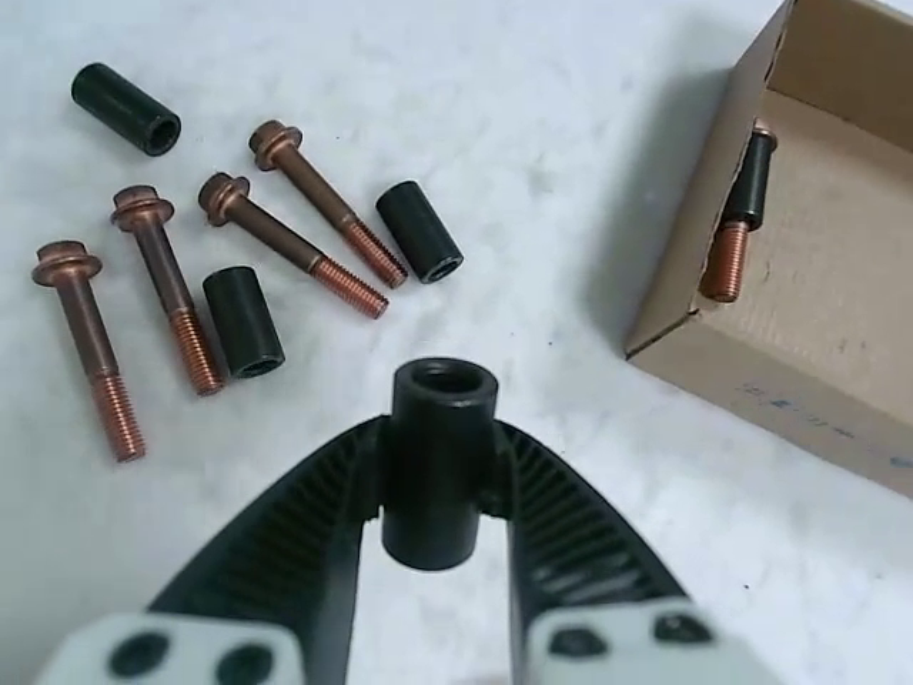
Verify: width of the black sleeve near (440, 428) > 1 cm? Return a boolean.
True
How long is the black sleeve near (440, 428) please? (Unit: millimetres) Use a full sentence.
Tip to tip, the black sleeve near (440, 428) measures about 40 mm.
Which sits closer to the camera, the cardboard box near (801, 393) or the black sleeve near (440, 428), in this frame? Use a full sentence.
Depth-wise, of the cardboard box near (801, 393) and the black sleeve near (440, 428), the nearer is the black sleeve.
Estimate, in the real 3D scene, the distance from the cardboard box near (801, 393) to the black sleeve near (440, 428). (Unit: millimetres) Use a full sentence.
The real-world distance between the cardboard box near (801, 393) and the black sleeve near (440, 428) is approximately 115 mm.
